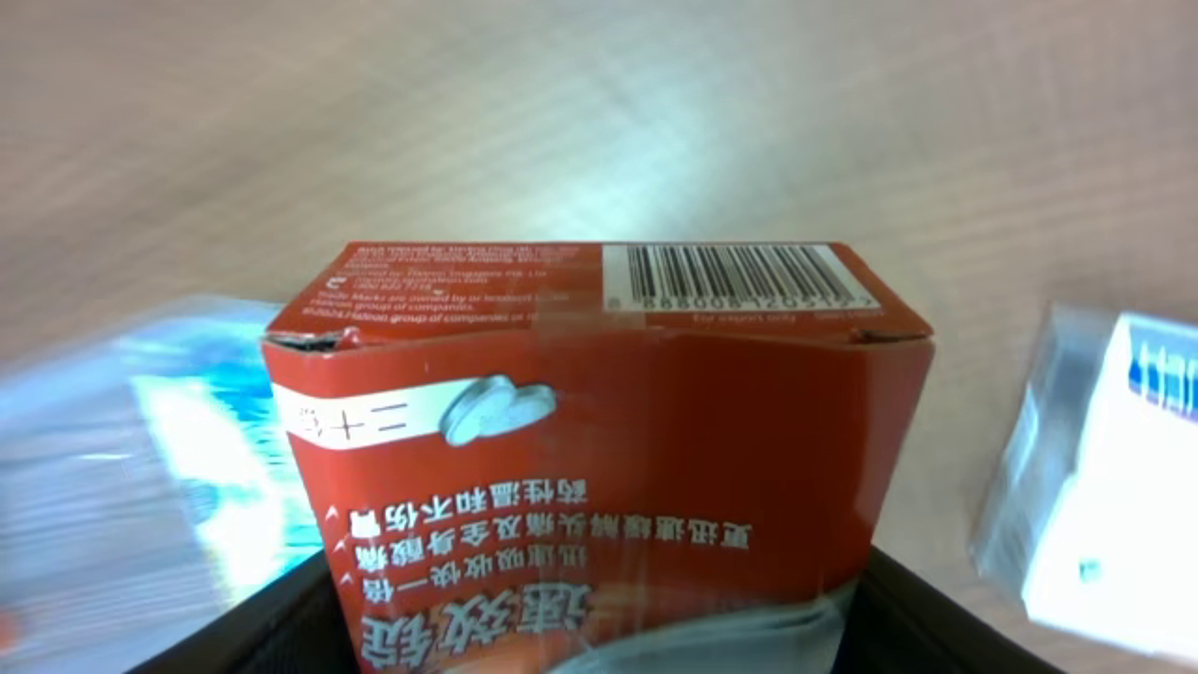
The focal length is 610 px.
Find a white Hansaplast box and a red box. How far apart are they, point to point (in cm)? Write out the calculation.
White Hansaplast box: at (1088, 532), depth ≈ 22.3 cm
Red box: at (596, 420), depth ≈ 6.5 cm
Difference across the image ≈ 19.4 cm
Depth difference = 22.3 − 6.5 = 15.8 cm
Straight-line distance = √(difference across the image² + depth difference²) = √(19.4² + 15.8²) = 25.0 cm
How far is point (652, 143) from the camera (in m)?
0.262
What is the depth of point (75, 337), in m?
0.309
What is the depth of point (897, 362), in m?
0.061
